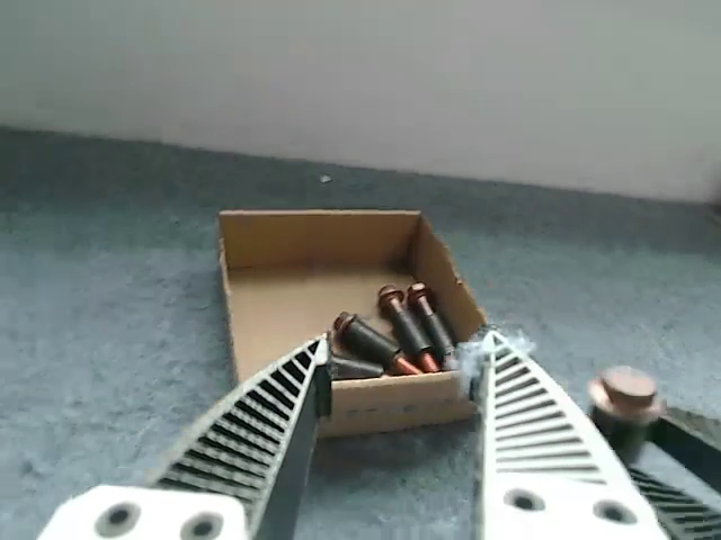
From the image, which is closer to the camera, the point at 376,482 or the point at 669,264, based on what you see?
the point at 376,482

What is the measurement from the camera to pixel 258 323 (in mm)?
335

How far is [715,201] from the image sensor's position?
0.597 m

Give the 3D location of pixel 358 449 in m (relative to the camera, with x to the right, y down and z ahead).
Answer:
(-0.001, 0.100, 0.283)

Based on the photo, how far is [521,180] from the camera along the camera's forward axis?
0.550 m

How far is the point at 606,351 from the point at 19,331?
39.2 cm

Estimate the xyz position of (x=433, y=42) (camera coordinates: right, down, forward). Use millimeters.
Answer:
(63, -197, 442)

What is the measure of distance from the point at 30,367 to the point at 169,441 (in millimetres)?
93

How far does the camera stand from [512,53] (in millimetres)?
454

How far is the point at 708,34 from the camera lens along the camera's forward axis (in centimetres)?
45.6

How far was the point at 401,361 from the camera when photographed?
1.047ft

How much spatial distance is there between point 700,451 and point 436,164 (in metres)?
0.407

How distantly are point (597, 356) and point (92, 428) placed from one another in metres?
0.331

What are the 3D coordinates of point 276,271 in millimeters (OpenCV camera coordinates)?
(-62, 1, 374)

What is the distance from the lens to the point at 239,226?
345 millimetres

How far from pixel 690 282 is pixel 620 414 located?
0.387 m

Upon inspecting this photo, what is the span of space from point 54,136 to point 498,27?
404 mm

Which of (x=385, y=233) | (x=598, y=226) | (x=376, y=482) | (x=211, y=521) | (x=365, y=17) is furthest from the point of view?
(x=598, y=226)

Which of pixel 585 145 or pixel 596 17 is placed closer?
pixel 596 17

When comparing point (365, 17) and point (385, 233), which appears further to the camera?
point (365, 17)

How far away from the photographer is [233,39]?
42.7 cm

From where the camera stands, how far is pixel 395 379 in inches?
10.22

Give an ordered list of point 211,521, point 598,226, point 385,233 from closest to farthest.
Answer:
point 211,521
point 385,233
point 598,226
